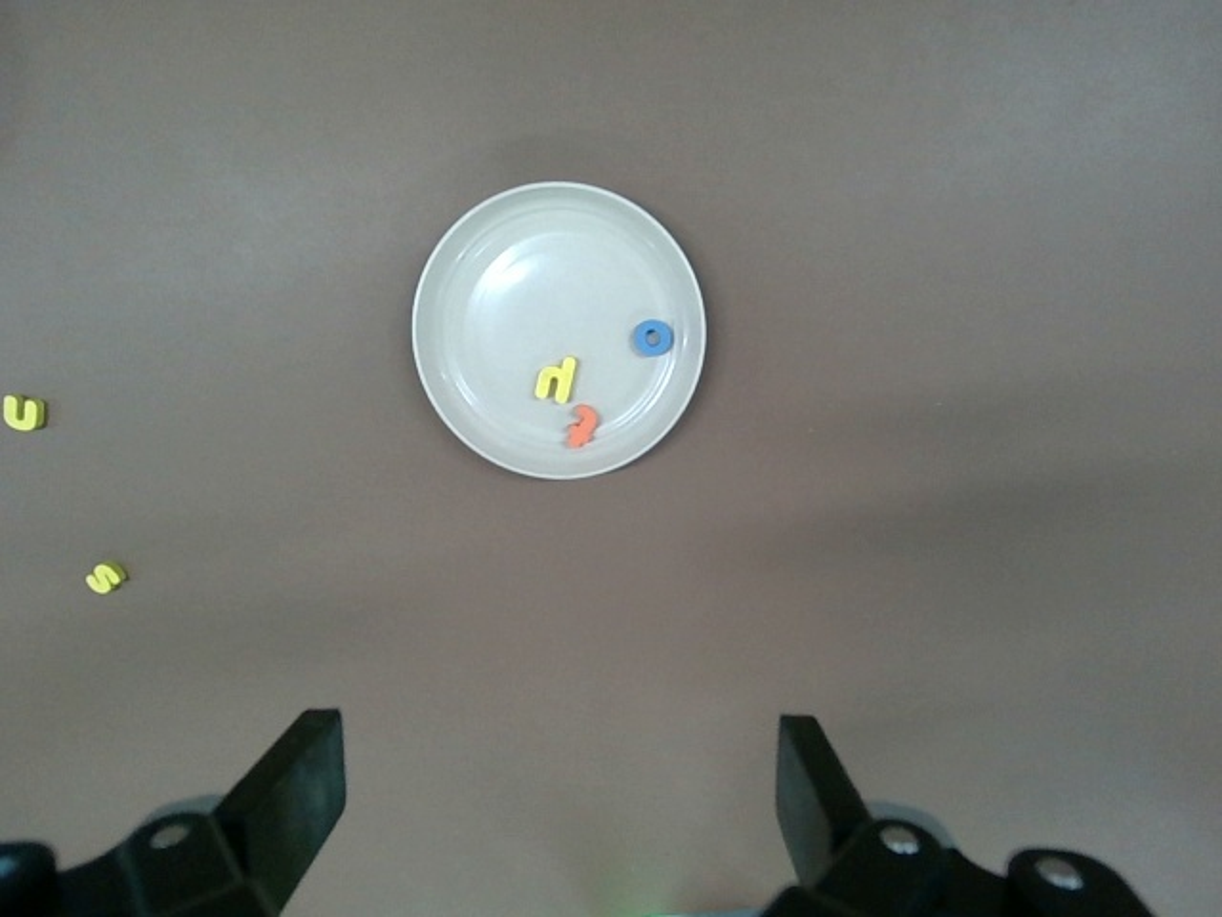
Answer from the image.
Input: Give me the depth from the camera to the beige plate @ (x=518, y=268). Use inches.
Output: It's 19.9 in away.
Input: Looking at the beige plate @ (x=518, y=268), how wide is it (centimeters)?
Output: Just about 20.0 cm.
